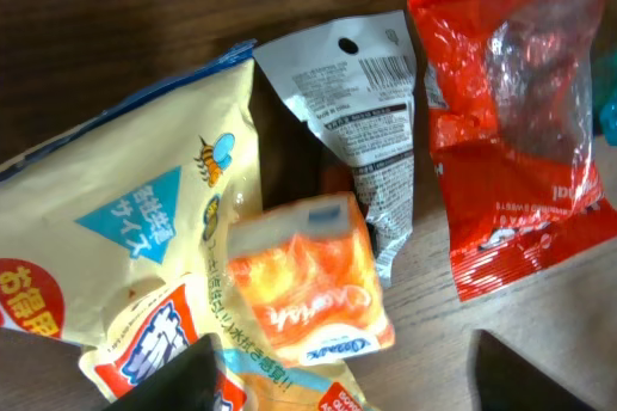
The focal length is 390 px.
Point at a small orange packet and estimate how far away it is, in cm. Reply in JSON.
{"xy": [301, 256], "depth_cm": 14.2}
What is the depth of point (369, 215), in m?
0.161
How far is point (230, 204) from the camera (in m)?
0.140
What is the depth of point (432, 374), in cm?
25.5
